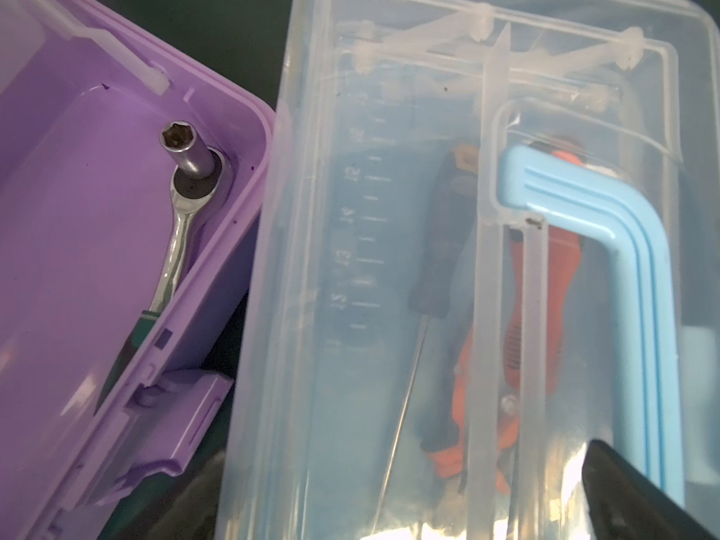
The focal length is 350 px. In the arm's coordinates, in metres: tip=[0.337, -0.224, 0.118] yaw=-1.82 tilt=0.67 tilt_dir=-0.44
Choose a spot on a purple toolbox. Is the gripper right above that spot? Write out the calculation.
Purple toolbox: at (47, 90)
Where the gripper would land: (385, 400)
Gap right in the picture ~ -0.189 m
Gap up in the picture ~ 0.160 m
Picture right, in the arm's axes = (cos(yaw), sin(yaw)) = (cos(-1.82), sin(-1.82)) = (-0.247, -0.969)
Picture up, in the arm's axes = (-sin(yaw), cos(yaw)) = (0.969, -0.247)
Move = gap right * picture right + gap up * picture up = -0.189 * (-0.247, -0.969) + 0.160 * (0.969, -0.247) = (0.202, 0.144) m
Target = tip + move = (0.337, -0.224) + (0.202, 0.144) = (0.539, -0.080) m
Distance to move = sqrt(0.202**2 + 0.144**2) = 0.248 m
Lined up (within 0.02 m)? 0.248 >= 0.02, so no
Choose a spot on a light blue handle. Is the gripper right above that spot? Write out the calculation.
Light blue handle: at (587, 203)
Where the gripper would land: (385, 400)
Gap right in the picture ~ 0.049 m
Gap up in the picture ~ 0.067 m
Picture right, in the arm's axes = (cos(yaw), sin(yaw)) = (cos(-1.82), sin(-1.82)) = (-0.247, -0.969)
Picture up, in the arm's axes = (-sin(yaw), cos(yaw)) = (0.969, -0.247)
Move = gap right * picture right + gap up * picture up = 0.049 * (-0.247, -0.969) + 0.067 * (0.969, -0.247) = (0.053, -0.064) m
Target = tip + move = (0.337, -0.224) + (0.053, -0.064) = (0.390, -0.288) m
Distance to move = sqrt(0.053**2 + (-0.064)**2) = 0.083 m
Lined up (within 0.02 m)? 0.083 >= 0.02, so no
